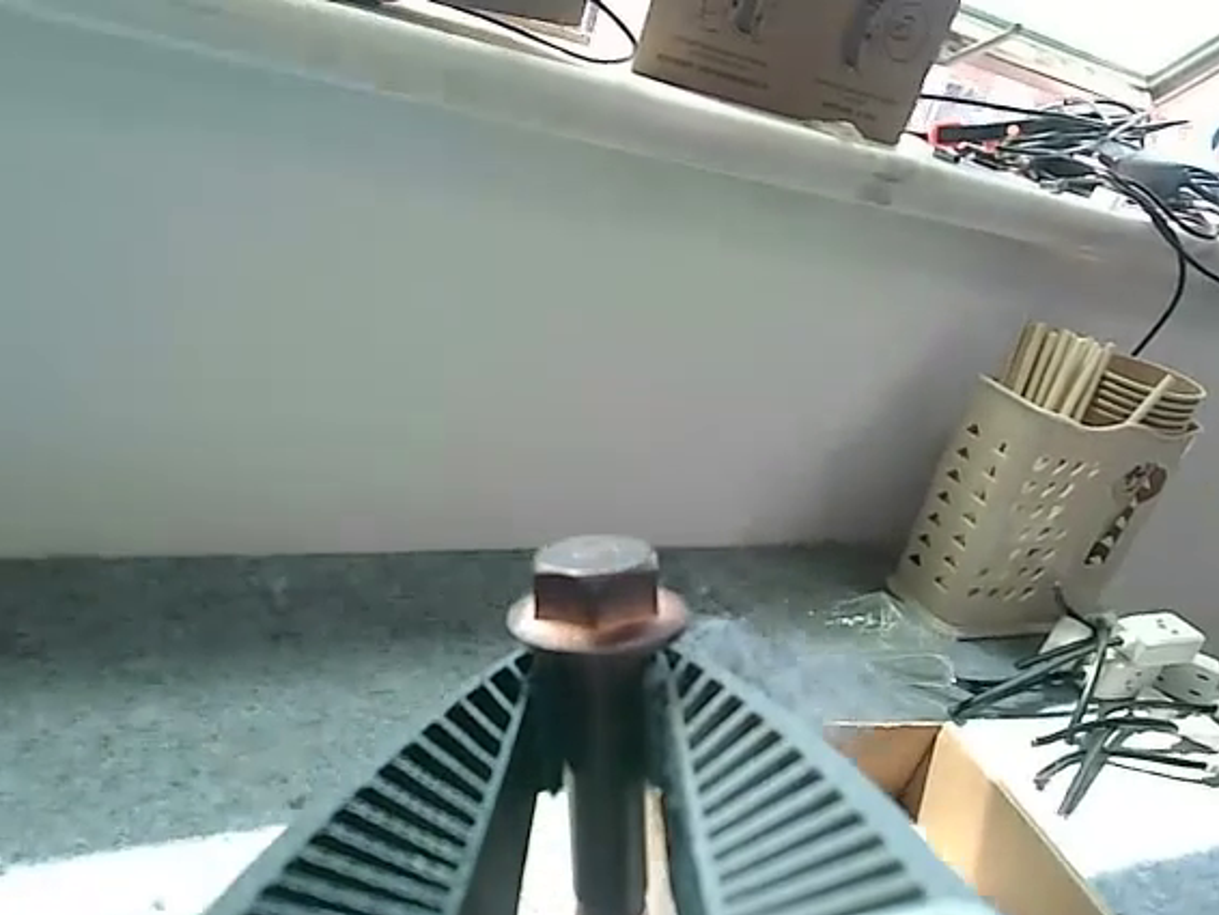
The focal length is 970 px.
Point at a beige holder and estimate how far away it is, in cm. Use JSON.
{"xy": [1039, 496], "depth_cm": 61.1}
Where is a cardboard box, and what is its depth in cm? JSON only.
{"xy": [804, 59], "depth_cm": 52.0}
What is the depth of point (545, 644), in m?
0.114
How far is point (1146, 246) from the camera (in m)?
0.655
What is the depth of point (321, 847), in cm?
9.0
